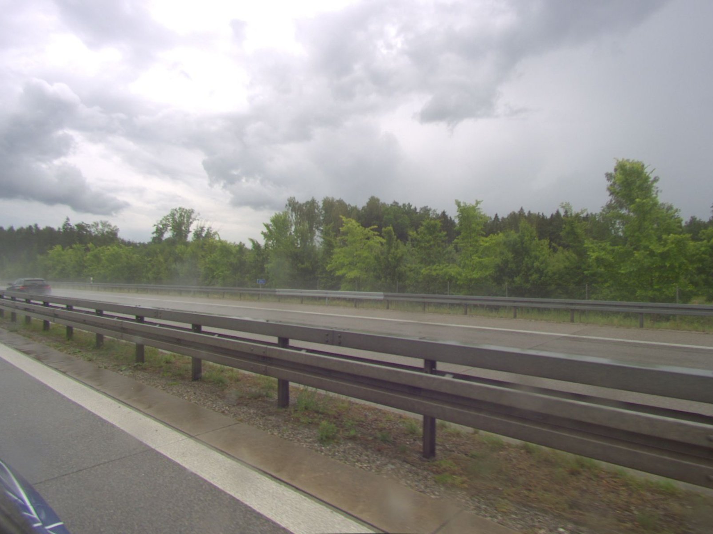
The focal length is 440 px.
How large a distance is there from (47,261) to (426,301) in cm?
7232

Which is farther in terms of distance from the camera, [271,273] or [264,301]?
[271,273]

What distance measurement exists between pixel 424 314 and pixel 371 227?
31.6 feet

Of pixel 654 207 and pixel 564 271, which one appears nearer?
pixel 654 207

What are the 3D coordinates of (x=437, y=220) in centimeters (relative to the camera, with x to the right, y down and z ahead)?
(414, -230, 2263)

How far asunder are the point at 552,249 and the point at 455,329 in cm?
762

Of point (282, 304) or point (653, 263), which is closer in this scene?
point (653, 263)

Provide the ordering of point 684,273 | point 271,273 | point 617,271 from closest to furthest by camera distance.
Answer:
point 684,273 → point 617,271 → point 271,273

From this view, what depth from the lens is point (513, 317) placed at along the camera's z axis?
16.6m

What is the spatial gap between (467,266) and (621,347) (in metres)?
8.53

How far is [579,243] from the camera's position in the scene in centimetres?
1798

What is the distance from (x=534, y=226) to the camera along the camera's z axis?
19.3 metres

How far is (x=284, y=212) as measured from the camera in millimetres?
31594

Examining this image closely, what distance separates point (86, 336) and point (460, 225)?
16.1 metres

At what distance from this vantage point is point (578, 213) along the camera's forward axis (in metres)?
17.8

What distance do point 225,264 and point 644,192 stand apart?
96.6 feet

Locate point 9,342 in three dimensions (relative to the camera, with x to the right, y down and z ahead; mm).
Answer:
(-7587, 1603, 9980)

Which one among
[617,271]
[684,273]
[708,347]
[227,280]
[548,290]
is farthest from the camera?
[227,280]

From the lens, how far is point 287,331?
13.2 meters

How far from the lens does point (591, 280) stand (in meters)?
17.3

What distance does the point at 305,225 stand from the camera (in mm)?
29205

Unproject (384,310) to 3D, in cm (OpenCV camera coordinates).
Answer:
(129, 192, 2014)

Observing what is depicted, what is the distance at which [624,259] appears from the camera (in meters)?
16.8
